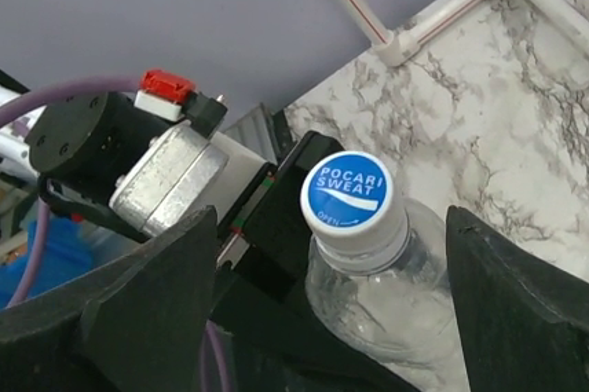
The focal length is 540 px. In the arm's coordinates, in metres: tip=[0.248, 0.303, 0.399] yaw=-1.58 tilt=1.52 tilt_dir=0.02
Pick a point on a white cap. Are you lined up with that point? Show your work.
White cap: at (351, 198)
Going straight down, the gripper lands at: (361, 244)
Offset right in the picture ≈ 0.002 m
Offset up in the picture ≈ 0.011 m
Picture right, in the arm's axes = (cos(yaw), sin(yaw)) = (cos(-1.58), sin(-1.58)) = (-0.009, -1.000)
Picture up, in the arm's axes = (-sin(yaw), cos(yaw)) = (1.000, -0.009)
Move = offset right × picture right + offset up × picture up = 0.002 × (-0.009, -1.000) + 0.011 × (1.000, -0.009) = (0.011, -0.002) m
Target = tip + move = (0.248, 0.303) + (0.011, -0.002) = (0.259, 0.301) m
Length of the move = √(0.011² + (-0.002)²) = 0.011 m
Lined up (within 0.02 m)? 0.011 < 0.02, so yes
